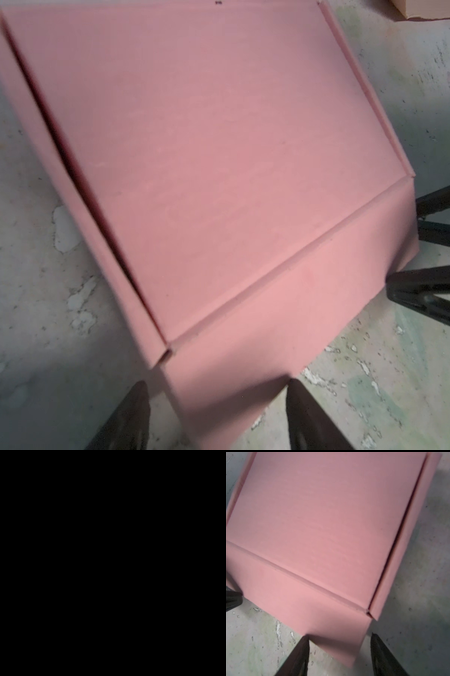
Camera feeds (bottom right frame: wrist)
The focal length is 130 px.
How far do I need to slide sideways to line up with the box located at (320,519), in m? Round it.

left: 0.01

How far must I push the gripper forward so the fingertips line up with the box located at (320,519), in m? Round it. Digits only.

0.03

